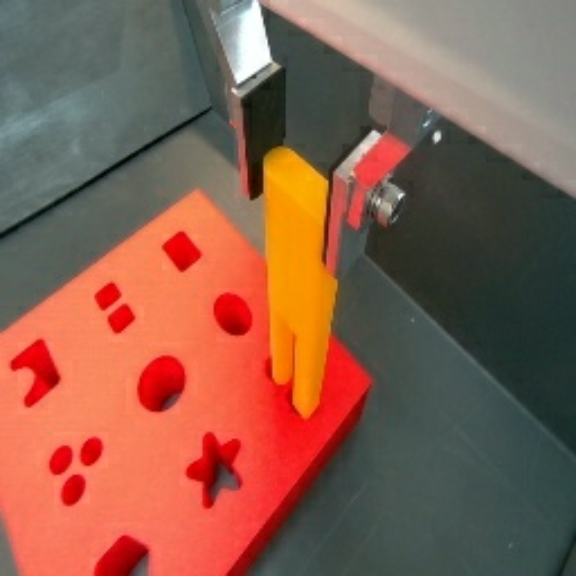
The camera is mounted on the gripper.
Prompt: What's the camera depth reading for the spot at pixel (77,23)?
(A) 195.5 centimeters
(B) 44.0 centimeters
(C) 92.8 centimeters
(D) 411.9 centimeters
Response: (B)

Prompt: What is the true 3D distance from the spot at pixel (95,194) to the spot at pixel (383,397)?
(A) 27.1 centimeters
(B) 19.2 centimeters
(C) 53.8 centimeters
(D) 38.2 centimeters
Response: (D)

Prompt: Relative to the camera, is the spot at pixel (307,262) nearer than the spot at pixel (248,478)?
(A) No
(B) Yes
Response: (B)

